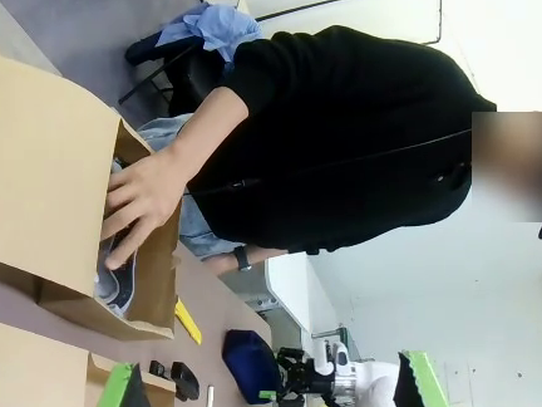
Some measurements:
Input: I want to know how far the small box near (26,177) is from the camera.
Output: about 410 millimeters
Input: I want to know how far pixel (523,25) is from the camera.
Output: about 2649 millimeters
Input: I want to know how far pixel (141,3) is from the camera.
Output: about 2463 millimeters
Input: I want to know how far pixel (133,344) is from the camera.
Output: about 632 millimeters
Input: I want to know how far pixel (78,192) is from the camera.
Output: about 461 millimeters
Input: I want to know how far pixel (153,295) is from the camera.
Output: about 624 millimeters
